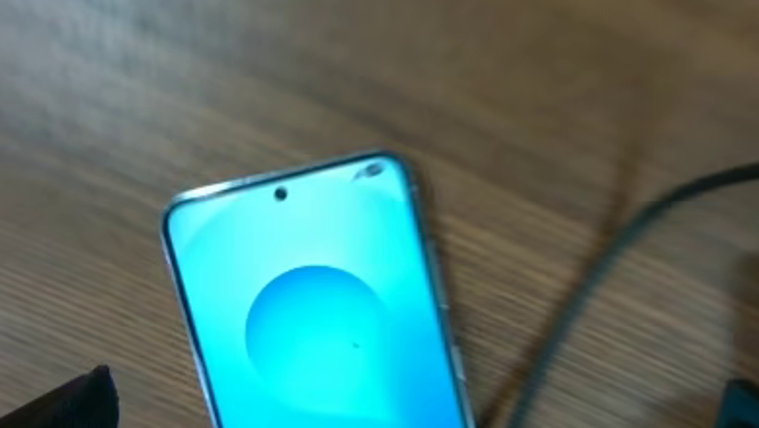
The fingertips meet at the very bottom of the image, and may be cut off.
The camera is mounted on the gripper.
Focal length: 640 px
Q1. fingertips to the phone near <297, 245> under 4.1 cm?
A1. No

